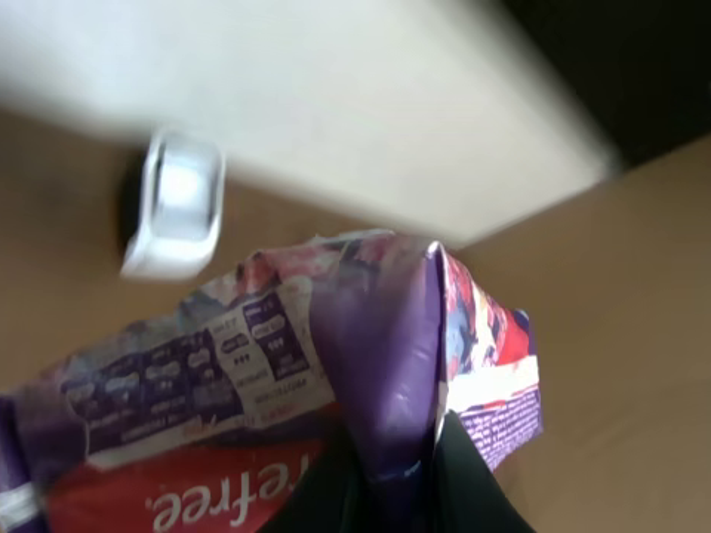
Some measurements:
distance from camera to the point at <433, 447>?
Answer:
3 in
Which one is more distant from the lens: the point at <529, 453> or the point at <424, 91>?
Answer:
The point at <529, 453>
How far is the point at <433, 447> away from the point at <529, 453>?
Answer:
41 in
